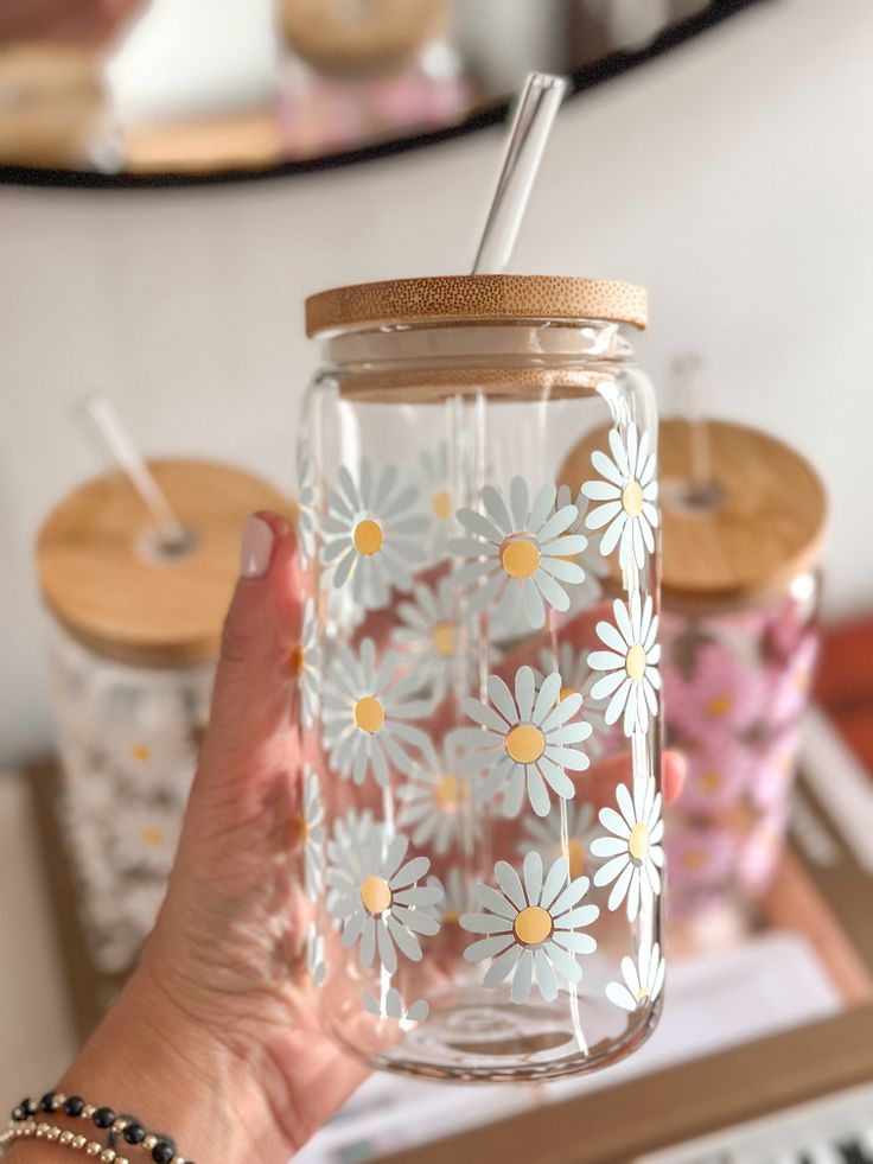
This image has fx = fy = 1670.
What's the z-distance of the bamboo lid on background jar at (x=725, y=509) from the camera, in cm? A rough figure will do.
Answer:
About 47 cm from the camera.
Depth of the glass straw at (x=518, y=170) from the viewer, in cm? A rough figure will do.
Answer:
Roughly 34 cm.
Guess how far the bamboo lid at (x=475, y=301) is from the lens. Measure in cm. A rough figure will do.
Answer:
Approximately 32 cm.
Measured side to side, is the glass straw at (x=518, y=170) larger than 2 cm?
Answer:
no
What's the grasp width for the bamboo lid on background jar at (x=725, y=509), in cm? A rough figure will do.
Answer:
Roughly 7 cm.
What size is the bamboo lid at (x=475, y=301) along its longest edge, in cm? A rough figure will do.
Answer:
Estimated 7 cm.
Kindly provide the distance between the bamboo lid on background jar at (x=725, y=509) and the glass straw at (x=518, y=170). Measure in cm. A rough figure will do.
Answer:
I'd say 15 cm.
